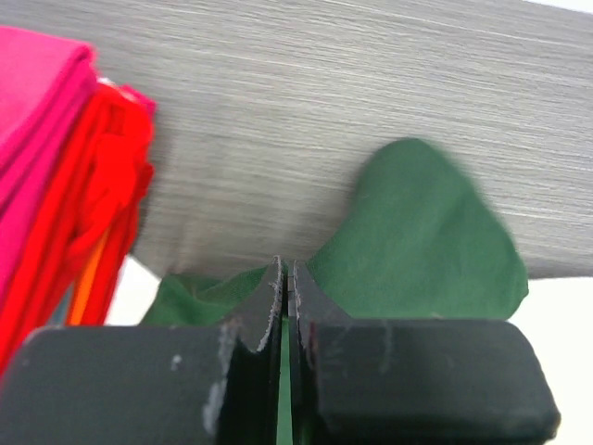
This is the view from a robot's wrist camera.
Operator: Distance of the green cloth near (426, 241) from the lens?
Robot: 0.286 m from the camera.
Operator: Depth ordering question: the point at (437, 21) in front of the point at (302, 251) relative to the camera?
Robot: nope
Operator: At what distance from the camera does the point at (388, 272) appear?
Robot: Its depth is about 0.275 m.
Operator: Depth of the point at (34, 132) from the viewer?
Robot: 0.157 m, roughly.
